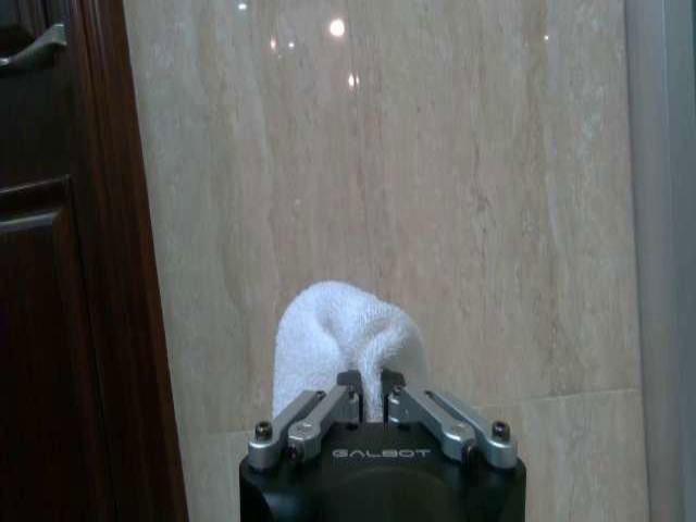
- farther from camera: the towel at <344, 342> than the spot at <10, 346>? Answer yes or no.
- no
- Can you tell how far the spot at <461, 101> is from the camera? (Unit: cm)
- Estimated at 35.4 cm.
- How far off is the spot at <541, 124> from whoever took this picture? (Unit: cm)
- I'd estimate 34.6 cm.
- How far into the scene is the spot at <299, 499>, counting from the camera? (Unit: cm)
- Its depth is about 11.5 cm.
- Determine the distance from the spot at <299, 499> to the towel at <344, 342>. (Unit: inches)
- About 3.8 in apart.
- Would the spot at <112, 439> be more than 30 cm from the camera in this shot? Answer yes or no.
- yes
